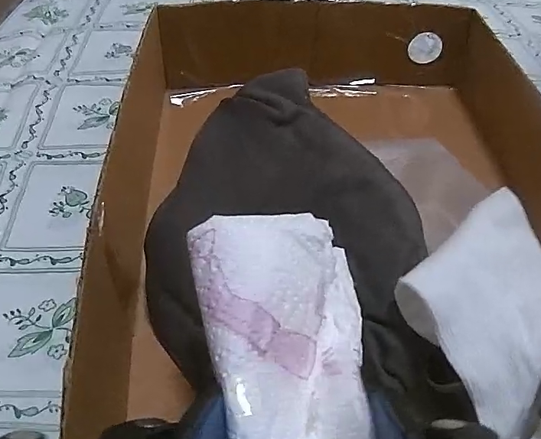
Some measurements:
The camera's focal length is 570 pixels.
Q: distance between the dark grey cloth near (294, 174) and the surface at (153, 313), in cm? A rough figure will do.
8 cm

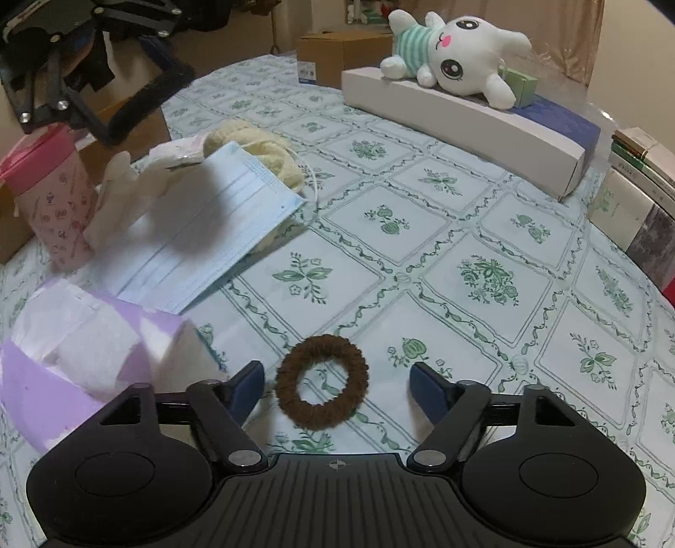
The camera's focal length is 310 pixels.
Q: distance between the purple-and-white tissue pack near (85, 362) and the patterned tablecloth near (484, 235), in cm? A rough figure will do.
27 cm

